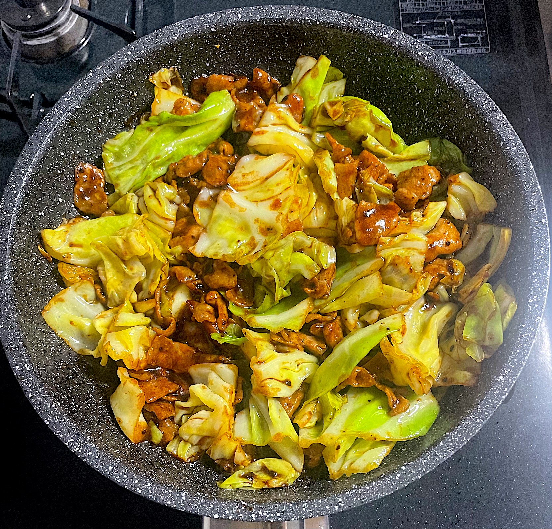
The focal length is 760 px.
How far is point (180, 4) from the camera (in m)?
0.502
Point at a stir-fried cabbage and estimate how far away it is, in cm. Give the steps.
Position in the image: (276, 274)
Edges: (41, 234), (512, 320)
Apparent span = sqrt((512 - 41)^2 + (320 - 234)^2) = 479 px
Actual span ≈ 24.9 cm
Depth = focal length * actual span / apparent span = 760 * 24.9 / 479 = 39.5 cm
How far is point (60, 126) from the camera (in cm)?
40.5
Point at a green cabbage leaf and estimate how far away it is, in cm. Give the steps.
Position in the image: (370, 421)
Edges: (299, 435), (438, 407)
Apparent span = sqrt((438 - 299)^2 + (435 - 407)^2) = 142 px
Actual span ≈ 7.1 cm
Depth = focal length * actual span / apparent span = 760 * 7.1 / 142 = 38.0 cm
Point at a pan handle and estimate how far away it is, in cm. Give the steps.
Position in the image: (266, 525)
Edges: (204, 524), (328, 524)
Apparent span = 328 - 204 = 124 px
Actual span ≈ 6.3 cm
Depth = focal length * actual span / apparent span = 760 * 6.3 / 124 = 38.6 cm
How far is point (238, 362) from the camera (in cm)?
40.6
